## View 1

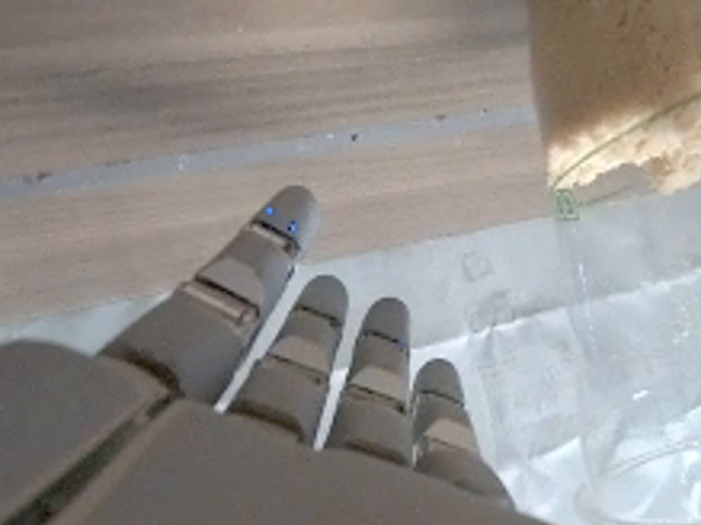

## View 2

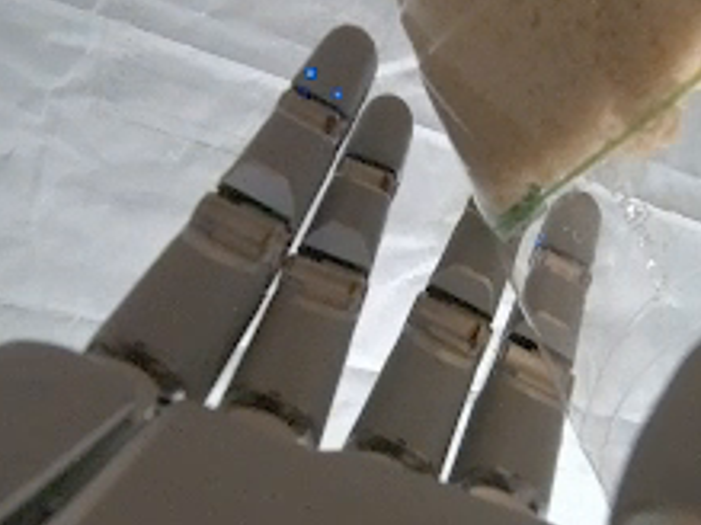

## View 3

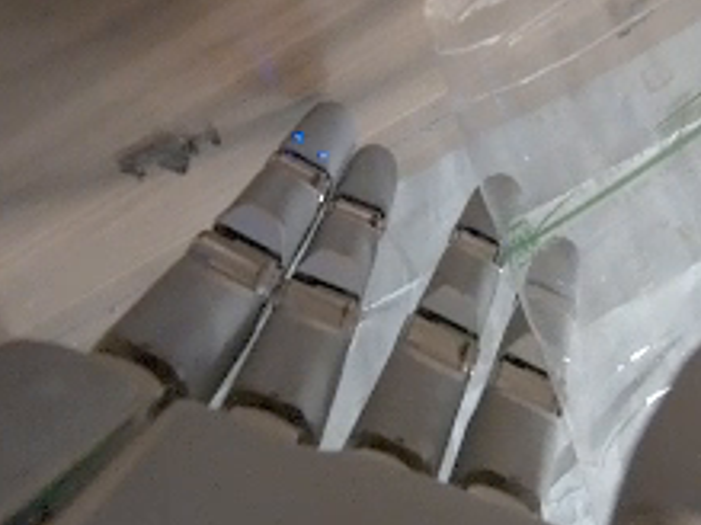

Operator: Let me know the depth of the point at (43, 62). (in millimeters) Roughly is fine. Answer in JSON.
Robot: {"value_mm": 93}
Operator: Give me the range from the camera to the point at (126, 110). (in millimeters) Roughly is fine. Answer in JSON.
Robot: {"value_mm": 123}
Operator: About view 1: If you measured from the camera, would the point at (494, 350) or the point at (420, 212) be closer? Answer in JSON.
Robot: {"value": "point at (420, 212)"}
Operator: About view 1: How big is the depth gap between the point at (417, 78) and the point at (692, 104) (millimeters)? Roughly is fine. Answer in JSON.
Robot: {"value_mm": 89}
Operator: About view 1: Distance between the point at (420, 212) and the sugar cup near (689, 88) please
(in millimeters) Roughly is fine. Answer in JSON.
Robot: {"value_mm": 304}
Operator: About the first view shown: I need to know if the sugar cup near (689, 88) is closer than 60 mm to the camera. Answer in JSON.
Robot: {"value": false}
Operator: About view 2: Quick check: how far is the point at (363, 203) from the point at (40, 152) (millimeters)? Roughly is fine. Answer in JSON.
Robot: {"value_mm": 526}
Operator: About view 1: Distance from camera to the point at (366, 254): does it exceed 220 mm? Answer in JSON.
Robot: {"value": true}
